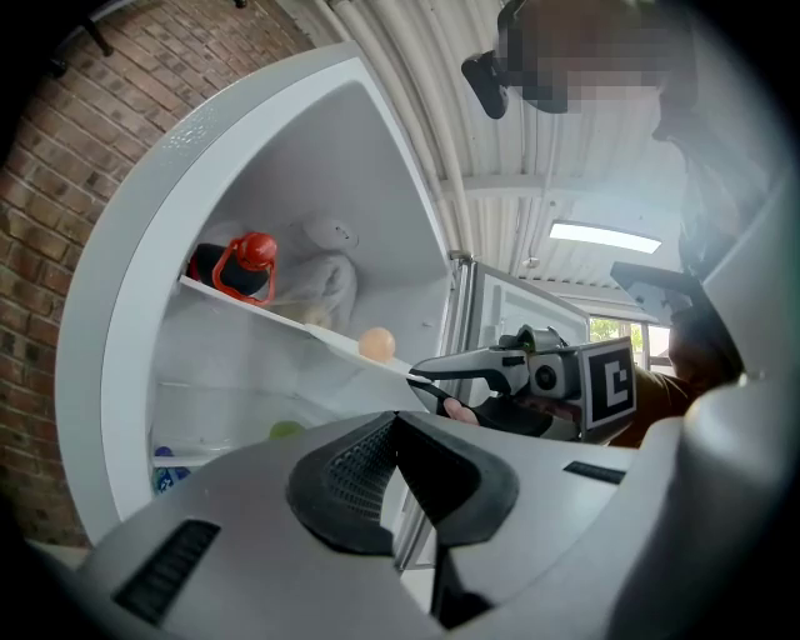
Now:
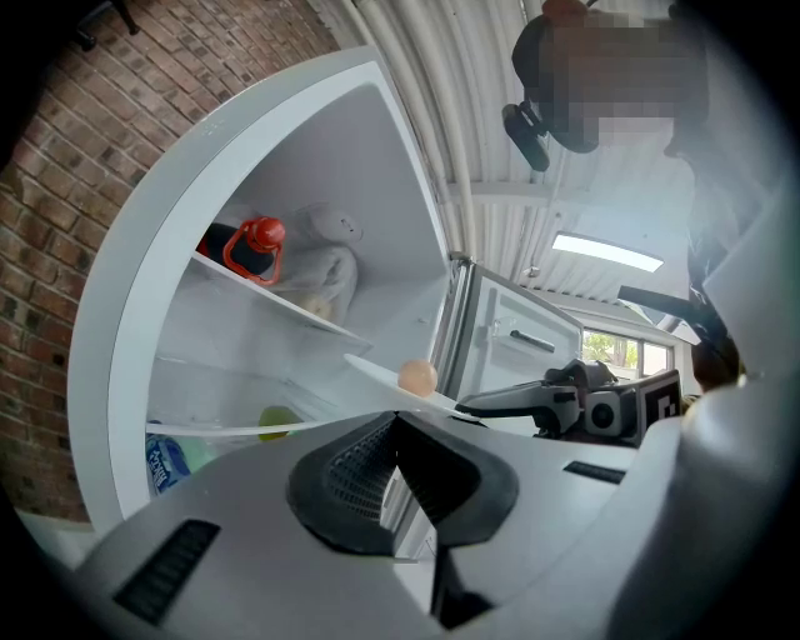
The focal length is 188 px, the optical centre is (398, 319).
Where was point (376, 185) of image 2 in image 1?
[369, 189]
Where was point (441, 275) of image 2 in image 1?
[443, 276]
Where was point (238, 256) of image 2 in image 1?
[228, 278]
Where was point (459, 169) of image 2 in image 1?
[449, 165]
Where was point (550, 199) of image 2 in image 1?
[543, 188]
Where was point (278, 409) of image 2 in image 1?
[287, 424]
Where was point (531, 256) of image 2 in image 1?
[529, 247]
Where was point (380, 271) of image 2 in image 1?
[379, 277]
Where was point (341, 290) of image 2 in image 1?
[342, 299]
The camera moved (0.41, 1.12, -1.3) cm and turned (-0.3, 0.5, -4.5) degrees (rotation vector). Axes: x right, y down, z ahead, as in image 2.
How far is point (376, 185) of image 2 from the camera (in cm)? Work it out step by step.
Same point in image 1: (369, 189)
Lens distortion: too large to triangulate
Estimated depth ≈ 26.1 cm
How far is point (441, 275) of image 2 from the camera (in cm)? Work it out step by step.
Same point in image 1: (443, 276)
Lens distortion: small
With the camera's turn undone = (443, 276) rotated by (0.3, -0.5, 4.5) degrees = (445, 279)
Disparity in x = 445 − 441 = 4 px, too small to triangulate
Estimated depth ≈ 46.7 cm
